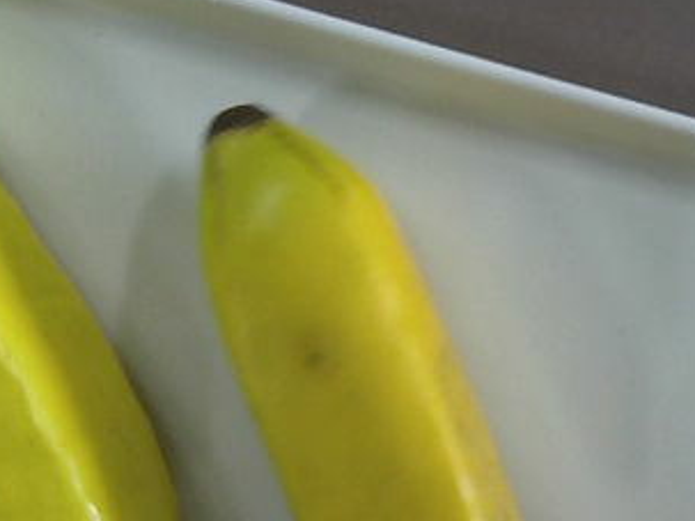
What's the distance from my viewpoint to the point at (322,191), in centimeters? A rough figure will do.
About 18 cm
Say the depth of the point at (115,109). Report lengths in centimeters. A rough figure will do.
About 21 cm
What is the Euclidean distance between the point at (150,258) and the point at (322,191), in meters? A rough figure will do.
About 0.05 m
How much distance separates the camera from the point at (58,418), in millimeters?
About 185 mm
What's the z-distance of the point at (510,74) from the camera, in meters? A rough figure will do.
About 0.19 m
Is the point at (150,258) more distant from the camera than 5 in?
Yes
